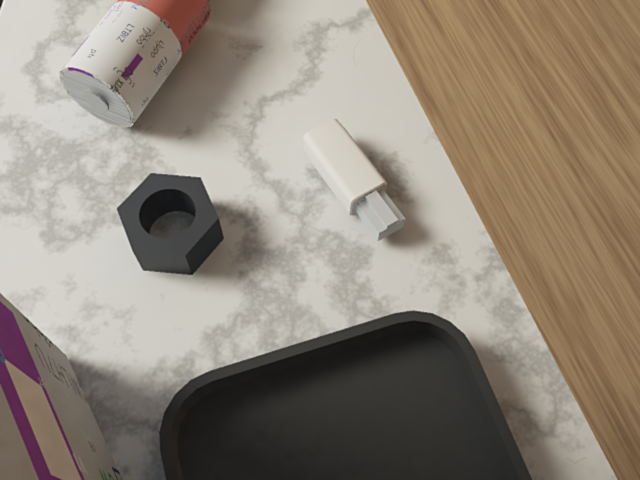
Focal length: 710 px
**I wonder if the nut near (x=161, y=203) is further away from the camera than pixel (x=639, y=458).
a) No
b) Yes**
b

**I wonder if pixel (x=29, y=342) is further away from the camera than the plug near (x=352, y=178).
a) No
b) Yes**
a

**I wonder if pixel (x=261, y=24) is further away from the camera than the battery near (x=131, y=56).
a) Yes
b) No**
a

**How far is it from the nut near (x=161, y=203) over to the plug near (x=352, y=178)?
a) 0.123 m
b) 0.072 m**
b

**I'd like to know the distance between pixel (x=29, y=342) and the battery near (x=131, y=56).
a) 0.121 m
b) 0.069 m**
a

**Find the distance between pixel (x=533, y=292) and the camera.
a) 1.027 m
b) 0.396 m
c) 0.637 m
d) 0.246 m**
d

**Range to pixel (x=202, y=413)?
a) 0.049 m
b) 0.107 m
c) 0.234 m**
c

